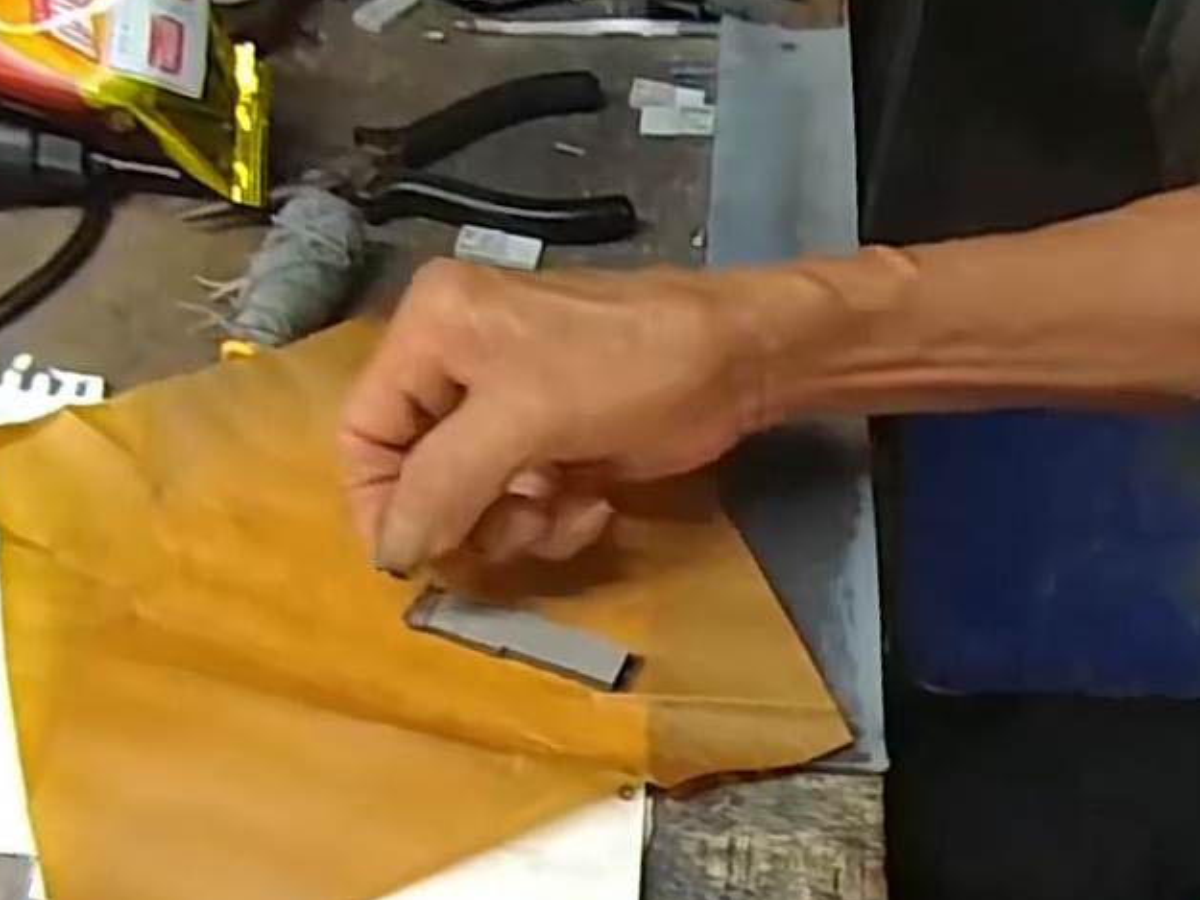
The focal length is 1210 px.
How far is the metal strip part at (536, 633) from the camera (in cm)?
32.8
